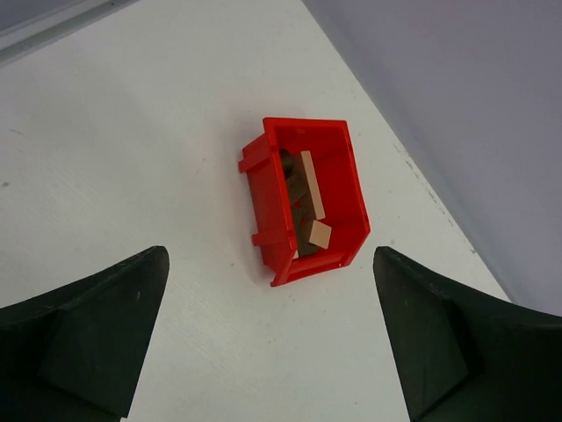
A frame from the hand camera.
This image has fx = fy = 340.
Query: Compute the depth of the red bin at (268, 207) in camera coordinates. Use cm. A rough figure will do. Leave out the unit.
Result: 39
Query: Along the viewing direction, how far away is point (238, 221)? Use cm. A rough figure will do. Leave out the unit.
Result: 41
Query: I need the actual distance from the red bin at (268, 207) to point (149, 51), not the on-screen one. Use cm. A rough figure will do. Leave out the unit.
Result: 22
Query: Looking at this photo, what's the depth of point (500, 370)? Use cm. A rough figure will do. Leave out the unit.
Result: 6
